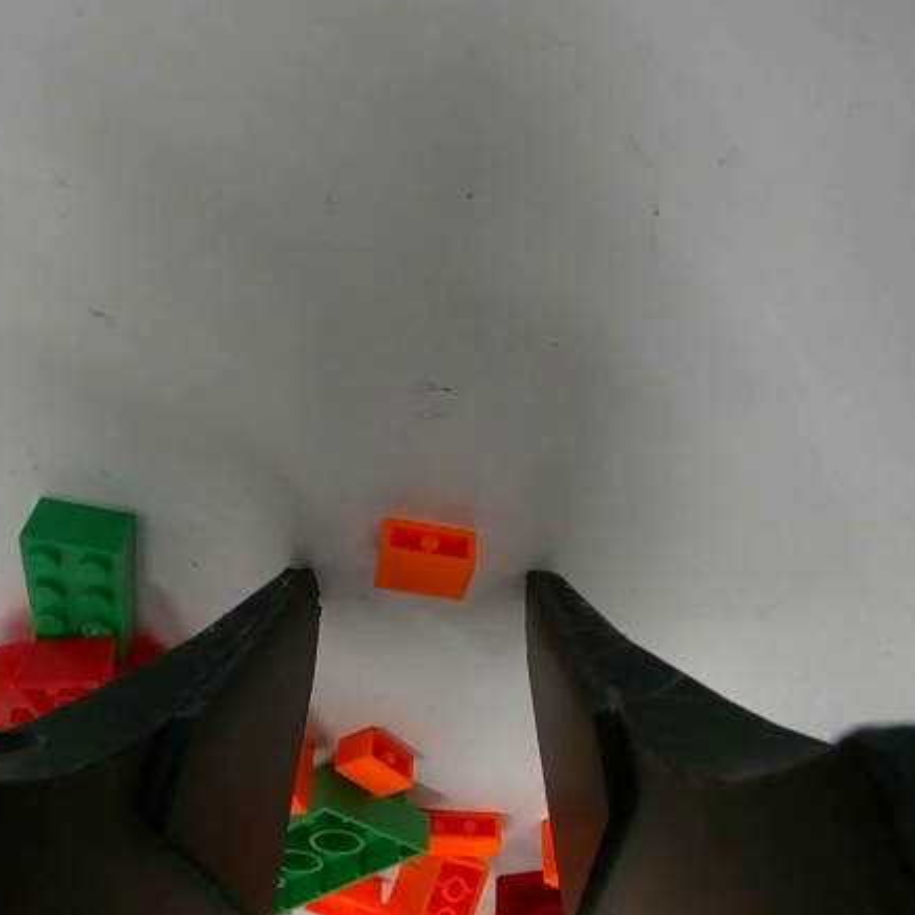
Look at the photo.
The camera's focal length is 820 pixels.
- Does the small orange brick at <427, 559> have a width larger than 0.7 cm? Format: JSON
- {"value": true}
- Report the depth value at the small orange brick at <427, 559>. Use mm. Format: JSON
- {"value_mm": 135}
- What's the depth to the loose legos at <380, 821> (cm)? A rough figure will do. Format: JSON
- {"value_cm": 19}
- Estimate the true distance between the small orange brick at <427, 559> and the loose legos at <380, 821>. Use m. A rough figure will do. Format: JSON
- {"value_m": 0.08}
